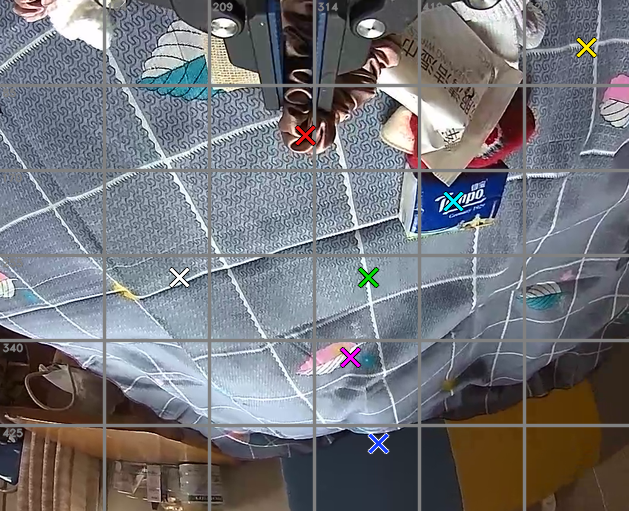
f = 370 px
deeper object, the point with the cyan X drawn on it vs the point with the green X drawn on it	The point with the green X drawn on it.
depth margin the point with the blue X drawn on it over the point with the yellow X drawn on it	21.8 in.
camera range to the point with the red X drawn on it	4.7 in.
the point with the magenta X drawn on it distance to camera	15.6 in.
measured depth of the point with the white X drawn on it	11.2 in.
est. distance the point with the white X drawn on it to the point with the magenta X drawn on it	8.2 in.
